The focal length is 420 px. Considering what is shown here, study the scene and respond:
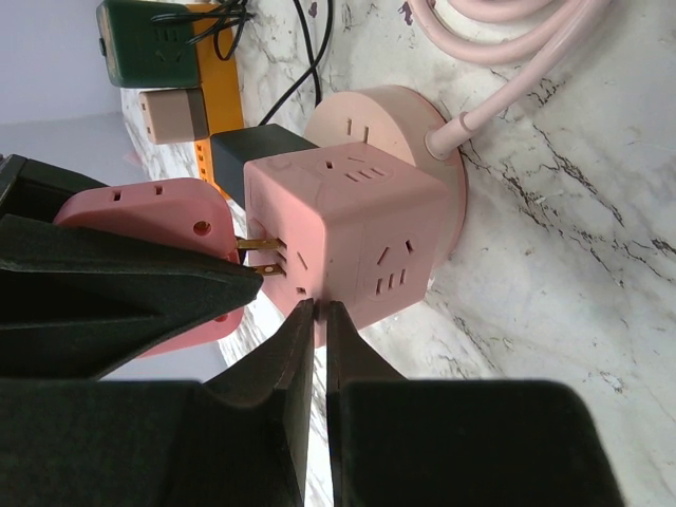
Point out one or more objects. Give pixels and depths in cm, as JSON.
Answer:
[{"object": "pink socket cube", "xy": [349, 222], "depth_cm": 13.4}, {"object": "plug", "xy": [148, 222], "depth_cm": 13.2}]

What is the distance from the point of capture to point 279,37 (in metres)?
0.278

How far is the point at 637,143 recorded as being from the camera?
13.0cm

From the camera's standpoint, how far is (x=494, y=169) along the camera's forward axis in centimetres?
17.4

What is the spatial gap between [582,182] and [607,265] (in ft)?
0.103

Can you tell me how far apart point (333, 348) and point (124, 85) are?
293mm

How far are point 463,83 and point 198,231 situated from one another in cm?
12.4

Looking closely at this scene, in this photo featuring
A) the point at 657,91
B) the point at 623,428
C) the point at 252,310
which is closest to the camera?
the point at 657,91

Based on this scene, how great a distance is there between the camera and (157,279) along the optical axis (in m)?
0.134

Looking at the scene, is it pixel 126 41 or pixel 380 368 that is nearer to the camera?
pixel 380 368

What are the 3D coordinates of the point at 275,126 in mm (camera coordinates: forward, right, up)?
(238, -38, 76)

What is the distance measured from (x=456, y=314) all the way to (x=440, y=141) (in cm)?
9.3

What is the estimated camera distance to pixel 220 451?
0.041 metres

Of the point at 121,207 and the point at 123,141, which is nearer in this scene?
the point at 121,207

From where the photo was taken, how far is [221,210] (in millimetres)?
140

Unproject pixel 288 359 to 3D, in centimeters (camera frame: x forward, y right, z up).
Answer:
(9.2, -1.2, -2.2)

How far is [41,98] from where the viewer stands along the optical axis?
73.0 centimetres

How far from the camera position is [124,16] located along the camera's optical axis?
0.282 metres
